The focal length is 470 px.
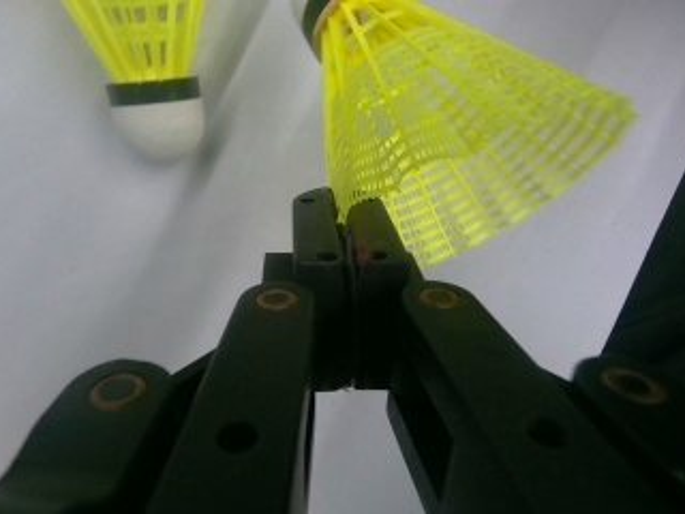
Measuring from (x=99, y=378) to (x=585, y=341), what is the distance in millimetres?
194

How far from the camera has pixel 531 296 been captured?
19.2cm

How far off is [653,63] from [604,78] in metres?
0.024

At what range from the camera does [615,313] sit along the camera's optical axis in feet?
0.664

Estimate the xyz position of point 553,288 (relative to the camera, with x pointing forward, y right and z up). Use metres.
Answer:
(0.194, 0.085, -0.013)

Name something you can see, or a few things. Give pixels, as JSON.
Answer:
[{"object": "yellow shuttlecock", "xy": [454, 140]}]

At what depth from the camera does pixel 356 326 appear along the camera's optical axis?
0.088 meters

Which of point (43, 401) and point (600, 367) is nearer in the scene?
point (600, 367)

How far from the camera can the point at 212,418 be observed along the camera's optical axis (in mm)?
54

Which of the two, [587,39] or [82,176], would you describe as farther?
[587,39]

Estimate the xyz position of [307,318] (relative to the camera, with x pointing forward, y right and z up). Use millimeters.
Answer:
(75, -6, -10)

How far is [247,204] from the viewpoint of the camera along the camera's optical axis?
160mm

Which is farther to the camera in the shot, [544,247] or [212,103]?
[544,247]

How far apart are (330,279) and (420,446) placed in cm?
3.2

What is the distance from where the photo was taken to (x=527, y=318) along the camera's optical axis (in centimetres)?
19.2

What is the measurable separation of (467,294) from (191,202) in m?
0.105

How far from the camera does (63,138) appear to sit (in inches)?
5.63

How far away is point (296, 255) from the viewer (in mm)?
89
